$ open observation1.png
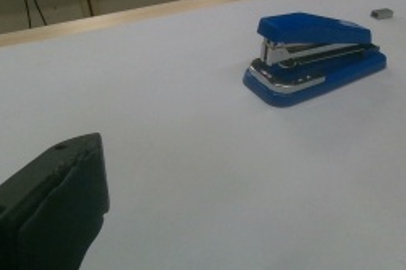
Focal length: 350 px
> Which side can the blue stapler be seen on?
Right.
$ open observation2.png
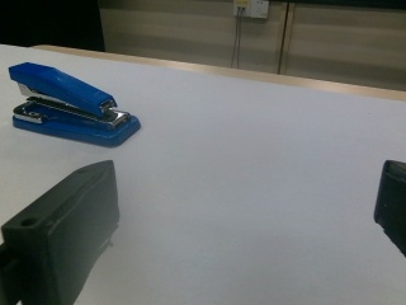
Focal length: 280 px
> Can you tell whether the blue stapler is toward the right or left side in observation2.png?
Left.
